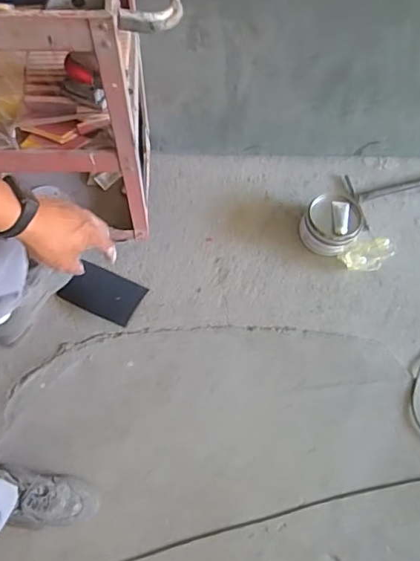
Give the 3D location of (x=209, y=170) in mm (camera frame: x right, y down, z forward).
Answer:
(-2, -330, 1473)

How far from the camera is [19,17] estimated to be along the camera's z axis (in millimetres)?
660

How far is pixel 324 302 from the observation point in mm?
1331

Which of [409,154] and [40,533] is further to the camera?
[409,154]

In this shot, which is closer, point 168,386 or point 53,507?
point 53,507

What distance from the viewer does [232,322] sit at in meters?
1.31

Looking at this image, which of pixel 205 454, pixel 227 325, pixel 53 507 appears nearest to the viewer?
pixel 53 507

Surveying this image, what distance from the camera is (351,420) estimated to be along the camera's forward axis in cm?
122.3

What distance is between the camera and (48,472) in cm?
114.8

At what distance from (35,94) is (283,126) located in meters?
0.73

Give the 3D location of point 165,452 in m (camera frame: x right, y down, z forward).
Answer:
(-0.109, 0.424, 1.189)

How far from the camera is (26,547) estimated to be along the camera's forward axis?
1.09m

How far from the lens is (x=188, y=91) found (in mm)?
1316

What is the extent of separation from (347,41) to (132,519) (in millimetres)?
1296

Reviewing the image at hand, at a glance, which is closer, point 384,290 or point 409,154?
point 384,290

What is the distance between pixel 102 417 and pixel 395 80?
117.7cm

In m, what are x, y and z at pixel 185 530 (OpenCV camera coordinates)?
(-0.057, 0.586, 1.127)

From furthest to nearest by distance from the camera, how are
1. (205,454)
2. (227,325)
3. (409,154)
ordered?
(409,154) → (227,325) → (205,454)

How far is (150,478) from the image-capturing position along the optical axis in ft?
3.84

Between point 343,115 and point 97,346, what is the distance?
3.083ft

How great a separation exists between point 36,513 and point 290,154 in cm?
117.7

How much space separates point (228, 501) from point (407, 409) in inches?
19.86

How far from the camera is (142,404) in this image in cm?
122.0
